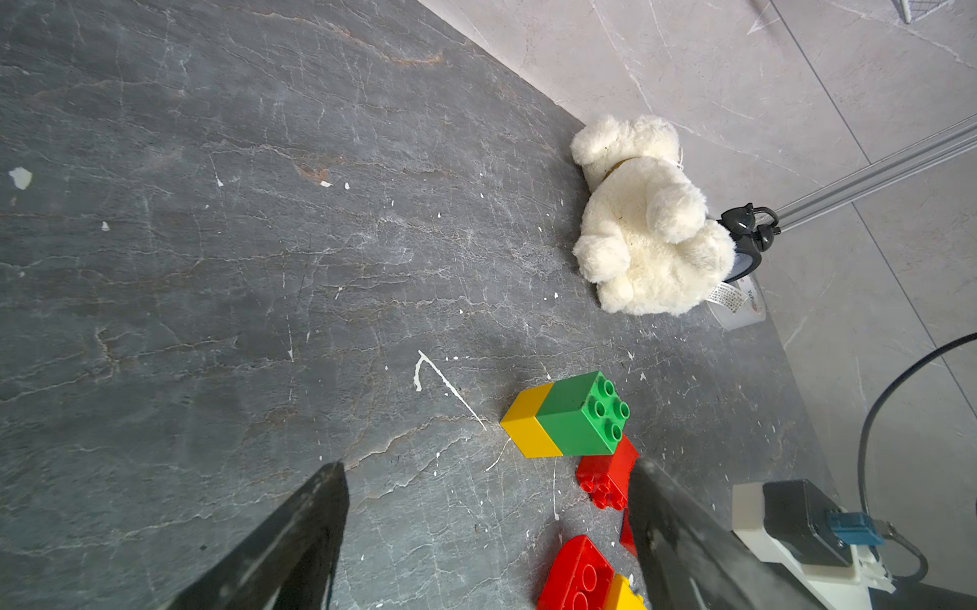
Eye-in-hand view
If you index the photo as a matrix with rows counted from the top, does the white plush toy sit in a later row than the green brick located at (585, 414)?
no
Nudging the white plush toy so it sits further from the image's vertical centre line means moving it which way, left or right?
right
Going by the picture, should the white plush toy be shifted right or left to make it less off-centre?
left
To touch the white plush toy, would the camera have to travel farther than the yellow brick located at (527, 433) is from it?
yes
